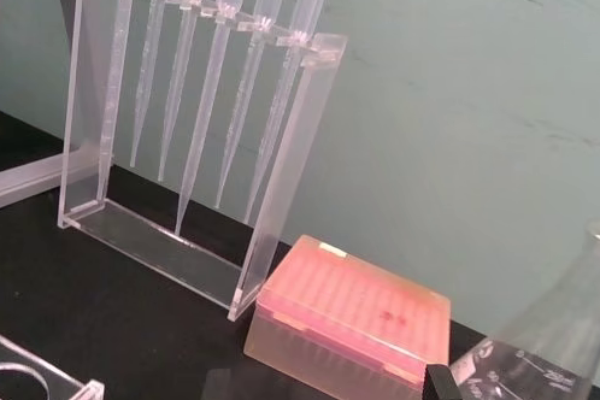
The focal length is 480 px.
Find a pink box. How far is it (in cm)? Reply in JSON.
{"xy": [347, 327], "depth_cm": 27.2}
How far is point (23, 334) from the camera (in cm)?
26.5
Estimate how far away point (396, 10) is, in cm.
58.7
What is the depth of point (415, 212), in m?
0.692
